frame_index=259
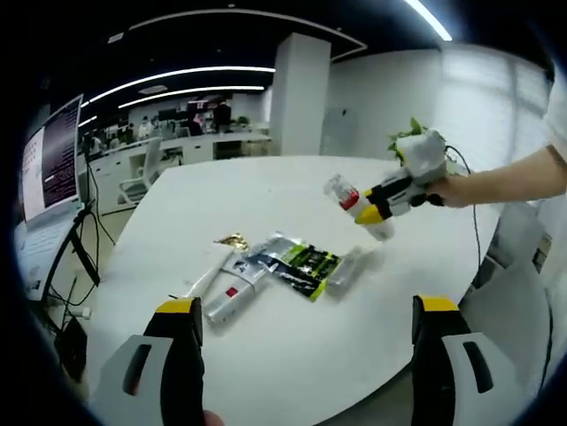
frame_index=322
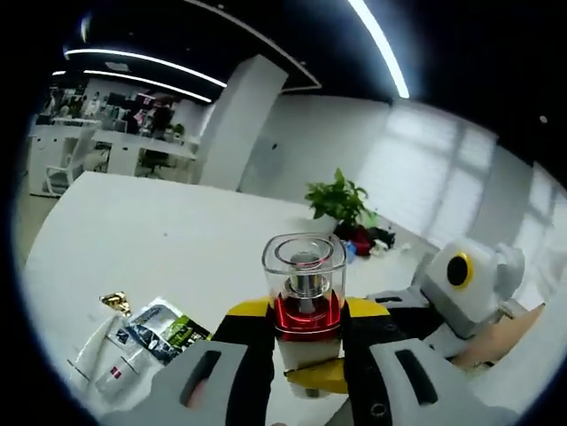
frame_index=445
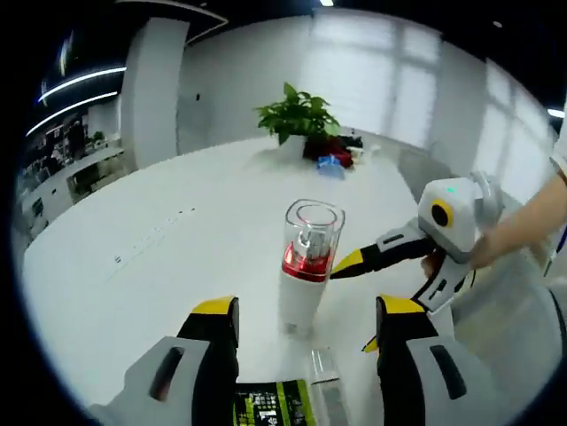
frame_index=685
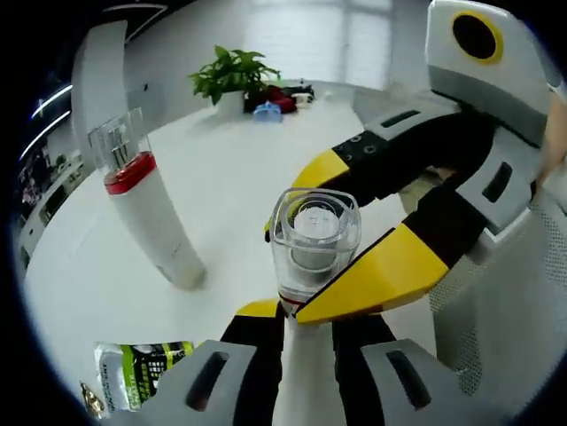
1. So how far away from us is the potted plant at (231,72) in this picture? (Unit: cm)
53.8 centimeters.
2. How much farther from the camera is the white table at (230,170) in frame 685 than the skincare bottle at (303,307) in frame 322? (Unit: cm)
25.2 centimeters.
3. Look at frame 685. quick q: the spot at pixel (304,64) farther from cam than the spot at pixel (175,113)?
No.
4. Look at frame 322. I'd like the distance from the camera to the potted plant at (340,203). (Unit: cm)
99.0 centimeters.
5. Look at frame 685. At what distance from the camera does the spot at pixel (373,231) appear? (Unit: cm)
22.6 centimeters.
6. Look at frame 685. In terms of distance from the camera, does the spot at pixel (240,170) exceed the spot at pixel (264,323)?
Yes.
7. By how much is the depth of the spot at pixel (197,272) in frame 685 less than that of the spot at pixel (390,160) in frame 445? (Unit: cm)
119.2 centimeters.
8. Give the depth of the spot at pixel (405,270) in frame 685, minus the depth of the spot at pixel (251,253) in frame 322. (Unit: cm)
-53.3 centimeters.
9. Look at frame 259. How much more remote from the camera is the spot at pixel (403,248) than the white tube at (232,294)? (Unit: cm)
16.9 centimeters.
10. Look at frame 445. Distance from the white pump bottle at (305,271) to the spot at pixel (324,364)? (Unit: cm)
13.7 centimeters.
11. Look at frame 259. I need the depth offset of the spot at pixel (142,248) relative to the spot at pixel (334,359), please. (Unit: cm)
12.1 centimeters.
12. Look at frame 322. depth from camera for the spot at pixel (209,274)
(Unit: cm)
40.4 centimeters.
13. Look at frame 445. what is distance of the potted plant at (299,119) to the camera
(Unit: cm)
70.3 centimeters.
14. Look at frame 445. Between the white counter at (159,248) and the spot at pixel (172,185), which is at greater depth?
The spot at pixel (172,185).
